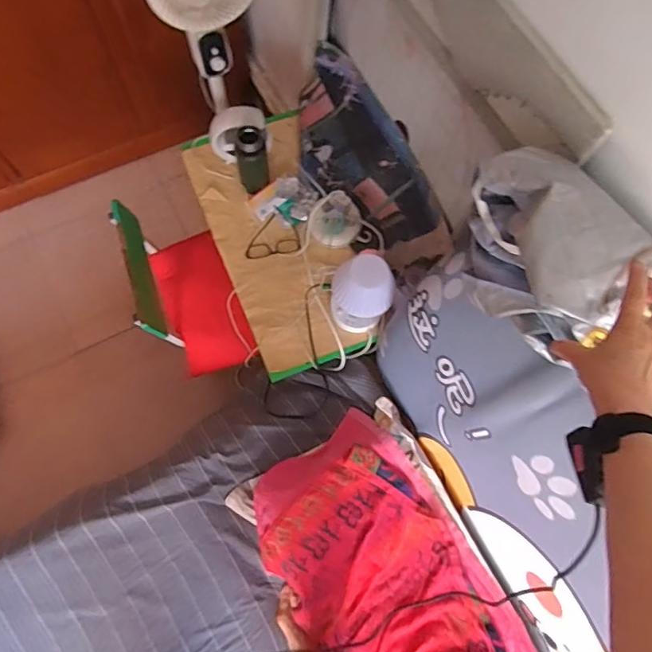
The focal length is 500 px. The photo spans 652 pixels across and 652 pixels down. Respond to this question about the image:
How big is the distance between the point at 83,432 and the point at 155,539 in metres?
0.882

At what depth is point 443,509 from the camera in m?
1.063

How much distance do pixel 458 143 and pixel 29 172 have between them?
1593 mm

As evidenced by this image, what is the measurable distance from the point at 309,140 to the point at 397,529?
95.8 centimetres

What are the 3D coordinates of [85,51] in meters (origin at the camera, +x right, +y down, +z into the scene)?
(-0.788, -0.901, 1.624)

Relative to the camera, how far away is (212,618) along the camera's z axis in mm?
1083

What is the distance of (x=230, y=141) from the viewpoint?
1213mm

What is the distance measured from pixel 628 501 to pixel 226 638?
0.991 m

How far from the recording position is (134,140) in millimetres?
1919

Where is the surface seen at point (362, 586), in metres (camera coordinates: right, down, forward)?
(0.074, 0.523, 1.020)

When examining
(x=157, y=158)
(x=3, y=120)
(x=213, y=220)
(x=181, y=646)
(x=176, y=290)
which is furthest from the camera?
(x=157, y=158)

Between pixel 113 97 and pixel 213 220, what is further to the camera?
pixel 113 97

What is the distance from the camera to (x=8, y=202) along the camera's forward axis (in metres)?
1.806

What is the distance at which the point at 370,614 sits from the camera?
3.337ft

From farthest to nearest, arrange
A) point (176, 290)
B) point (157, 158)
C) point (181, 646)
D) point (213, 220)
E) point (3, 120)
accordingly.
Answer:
point (157, 158)
point (3, 120)
point (176, 290)
point (213, 220)
point (181, 646)

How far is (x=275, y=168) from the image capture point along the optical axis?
4.402 feet

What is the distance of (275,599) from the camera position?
1.141m

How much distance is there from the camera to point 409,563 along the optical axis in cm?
103.9

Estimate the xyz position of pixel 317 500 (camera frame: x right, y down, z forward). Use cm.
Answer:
(-1.8, 36.1, 104.9)

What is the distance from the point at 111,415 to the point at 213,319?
777 mm

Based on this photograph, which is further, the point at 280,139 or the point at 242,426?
the point at 280,139

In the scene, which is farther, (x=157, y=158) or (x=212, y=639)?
(x=157, y=158)

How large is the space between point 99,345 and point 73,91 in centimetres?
87.5
